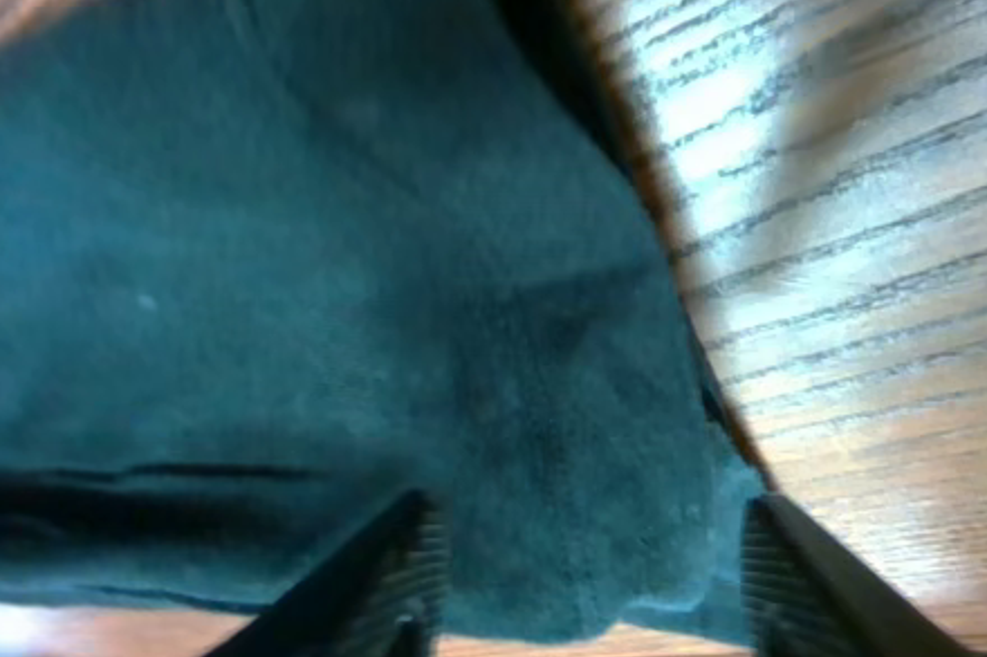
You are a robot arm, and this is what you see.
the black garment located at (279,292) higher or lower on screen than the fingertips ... higher
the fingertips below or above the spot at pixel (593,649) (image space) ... above
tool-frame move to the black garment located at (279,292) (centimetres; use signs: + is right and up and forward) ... (-4.8, 2.1, 2.7)
